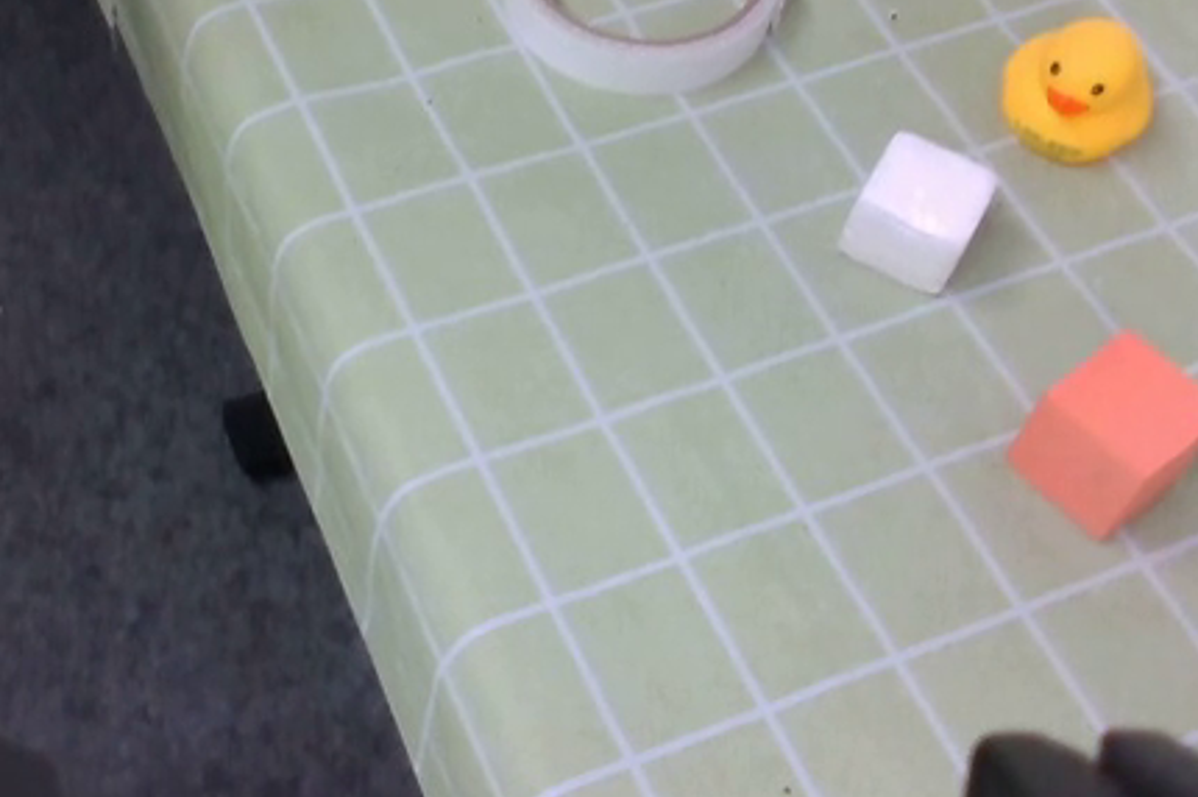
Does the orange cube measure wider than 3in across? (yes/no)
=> No.
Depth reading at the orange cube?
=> 18.0in.
